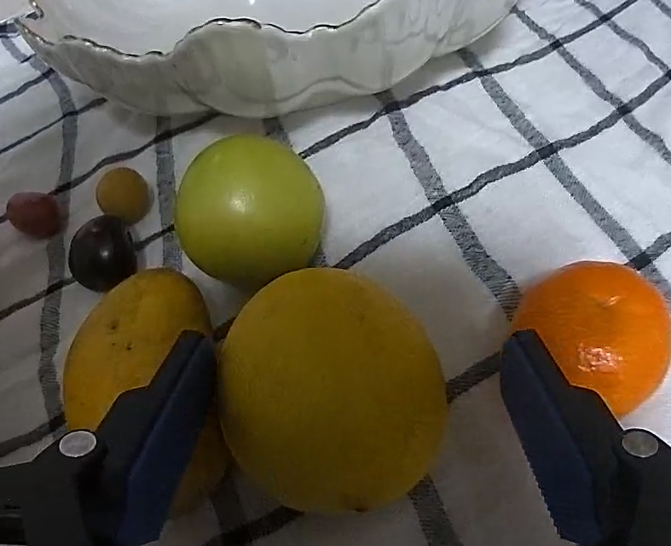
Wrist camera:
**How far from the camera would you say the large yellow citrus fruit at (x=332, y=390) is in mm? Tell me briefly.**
Looks like 101mm.

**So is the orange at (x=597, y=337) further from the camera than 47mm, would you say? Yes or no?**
yes

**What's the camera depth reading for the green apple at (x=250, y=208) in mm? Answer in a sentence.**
It's about 150mm away.

